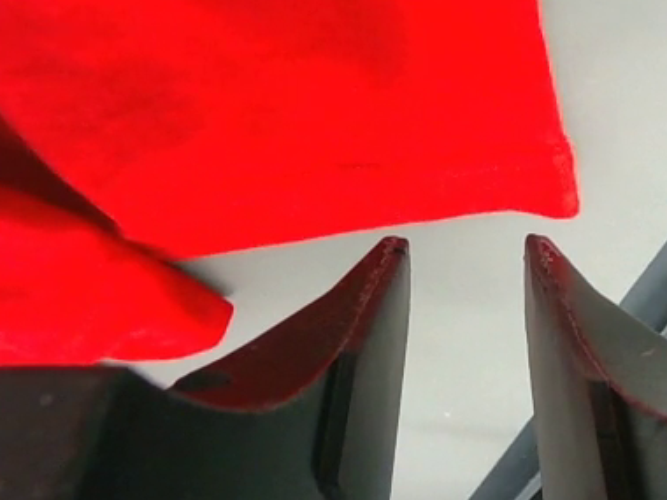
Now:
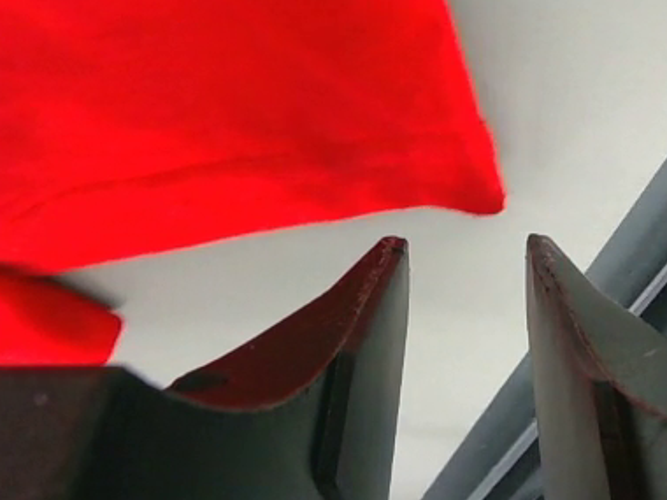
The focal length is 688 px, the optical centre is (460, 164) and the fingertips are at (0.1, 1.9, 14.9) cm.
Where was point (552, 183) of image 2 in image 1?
[614, 194]
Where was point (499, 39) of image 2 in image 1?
[582, 66]
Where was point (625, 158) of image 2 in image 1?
out of view
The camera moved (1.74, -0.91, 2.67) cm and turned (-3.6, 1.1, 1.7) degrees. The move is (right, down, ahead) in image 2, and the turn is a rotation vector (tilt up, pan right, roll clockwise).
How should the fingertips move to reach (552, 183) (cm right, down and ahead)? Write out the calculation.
In image 1: (614, 194)
Lens distortion: small
With the camera's turn undone = (614, 194) rotated by (3.6, -1.1, -1.7) degrees = (600, 146)
Disparity in x = 600 − 552 = 48 px
Pixels from centre = 600 − 460 = 140 px
Depth = (focal length × move right − pixels from centre × move ahead) ÷ disparity = (688 × 1.74 − 140 × 2.67) ÷ 48 = (1197.12 − 373.8) ÷ 48 = 823.32 ÷ 48 = 17.2 cm
Right of the camera = (x − centre x) × depth ÷ focal length = (552 − 460) × 17.2 ÷ 688 = 2.3 cm
Down from the camera = (y − centre y) × depth ÷ focal length = (183 − 164) × 17.2 ÷ 688 = 0.5 cm
Offset = (right, down, depth) − fingertips = (2.3, 0.5, 17.2) − (0.1, 1.9, 14.9) = (2.2, -1.4, 2.3) cm
Would closing now pinch that exact spot? no
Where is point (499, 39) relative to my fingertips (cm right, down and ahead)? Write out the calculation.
In image 1: (582, 66)
Lens distortion: small
With the camera's turn undone = (582, 66) rotated by (3.6, -1.1, -1.7) degrees = (566, 18)
Disparity in x = 566 − 499 = 67 px
Pixels from centre = 566 − 460 = 106 px
Depth = (focal length × move right − pixels from centre × move ahead) ÷ disparity = (688 × 1.74 − 106 × 2.67) ÷ 67 = (1197.12 − 283.02) ÷ 67 = 914.1 ÷ 67 = 13.6 cm
Right of the camera = (x − centre x) × depth ÷ focal length = (499 − 460) × 13.6 ÷ 688 = 0.8 cm
Down from the camera = (y − centre y) × depth ÷ focal length = (39 − 164) × 13.6 ÷ 688 = -2.5 cm
Offset = (right, down, depth) − fingertips = (0.8, -2.5, 13.6) − (0.1, 1.9, 14.9) = (0.7, -4.4, -1.3) cm
Would closing now pinch that exact spot? no
